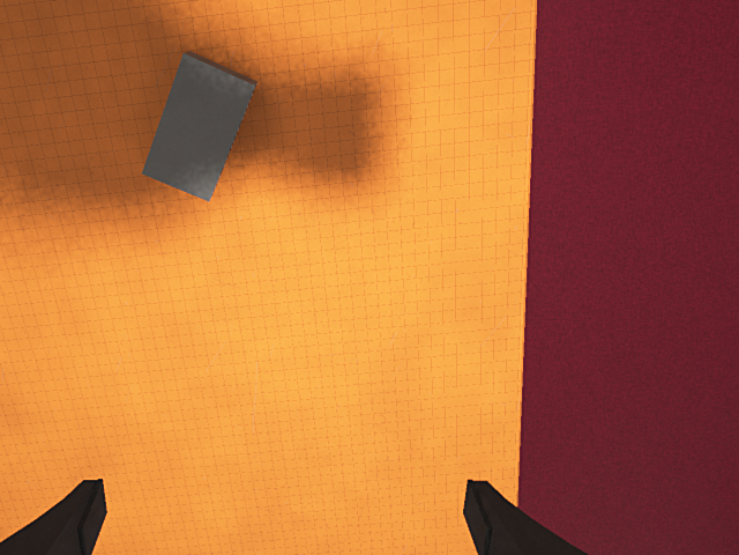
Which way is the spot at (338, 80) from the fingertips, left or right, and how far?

Right by 3.1 cm.

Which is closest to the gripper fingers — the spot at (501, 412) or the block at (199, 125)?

The block at (199, 125).

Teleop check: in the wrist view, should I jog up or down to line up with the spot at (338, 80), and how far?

Up by 6.6 cm.

